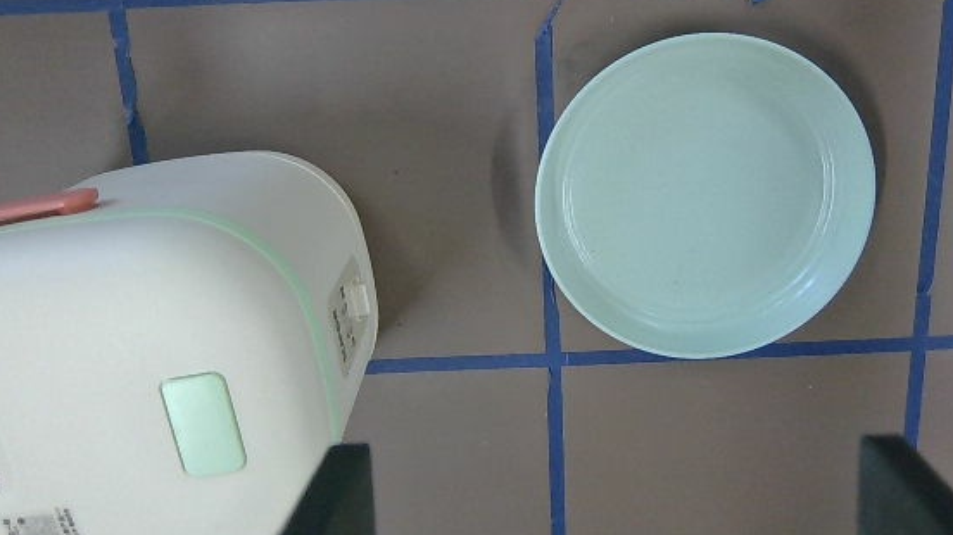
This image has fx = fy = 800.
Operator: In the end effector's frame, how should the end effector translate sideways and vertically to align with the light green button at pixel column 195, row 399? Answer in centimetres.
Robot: left by 15cm, down by 5cm
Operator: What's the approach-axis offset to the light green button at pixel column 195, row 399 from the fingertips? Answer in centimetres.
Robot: 16cm
